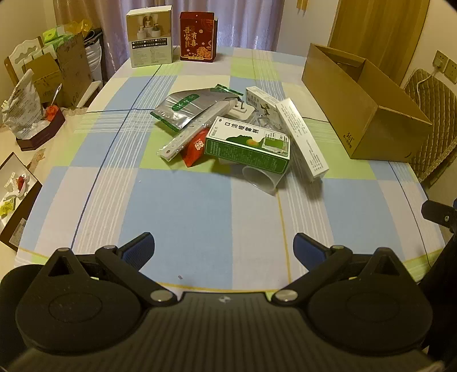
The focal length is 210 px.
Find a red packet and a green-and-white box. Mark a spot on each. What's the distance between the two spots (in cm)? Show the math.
Red packet: pixel (197, 26), depth: about 49.4 cm
Green-and-white box: pixel (260, 147), depth: about 27.2 cm
Offset across the image: about 42.5 cm
Depth offset = 49.4 - 27.2 = 22.2 cm
Total distance = sqrt(offset across the image^2 + depth offset^2) = sqrt(42.5^2 + 22.2^2) = 47.9 cm
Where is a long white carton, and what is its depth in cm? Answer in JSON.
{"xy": [316, 167], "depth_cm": 26.1}
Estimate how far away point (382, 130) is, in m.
0.307
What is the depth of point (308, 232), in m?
0.272
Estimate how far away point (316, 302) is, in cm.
5.3
